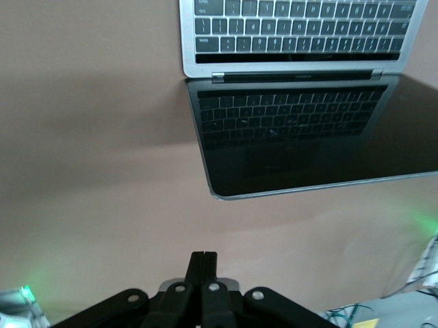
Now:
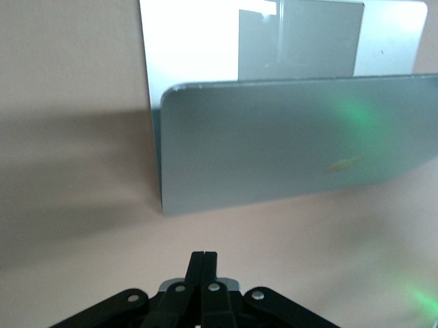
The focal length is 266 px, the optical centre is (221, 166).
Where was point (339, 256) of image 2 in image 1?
hidden
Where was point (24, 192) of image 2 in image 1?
[64, 40]
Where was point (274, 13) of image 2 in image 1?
out of view
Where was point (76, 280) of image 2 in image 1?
[108, 136]
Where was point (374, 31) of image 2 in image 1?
out of view
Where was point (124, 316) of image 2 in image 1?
on the gripper
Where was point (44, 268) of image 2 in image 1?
[82, 120]
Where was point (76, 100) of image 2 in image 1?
out of view
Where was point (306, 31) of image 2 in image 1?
out of view
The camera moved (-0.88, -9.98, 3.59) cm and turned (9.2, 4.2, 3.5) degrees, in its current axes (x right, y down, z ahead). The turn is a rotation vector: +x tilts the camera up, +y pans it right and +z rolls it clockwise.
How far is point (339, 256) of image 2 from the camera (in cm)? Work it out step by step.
In image 1: hidden, so can't triangulate
Estimated depth ≈ 40.1 cm
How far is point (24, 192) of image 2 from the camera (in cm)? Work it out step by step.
In image 1: (64, 40)
Lens distortion: small
Corrected for the turn = (64, 40) rotated by (-9.2, -4.2, -3.5) degrees = (41, 94)
Disparity in y = 94 − 192 = -98 px
Pixels from centre = 94 − 166 = -72 px
Depth = (focal length × move down − pixels from centre × move ahead) / disparity = (266 × (-9.98) − (-72) × 3.59) / (-98) = (-2654.68 − (-258.48)) / (-98) = -2396.2 / (-98) = 24.5 cm
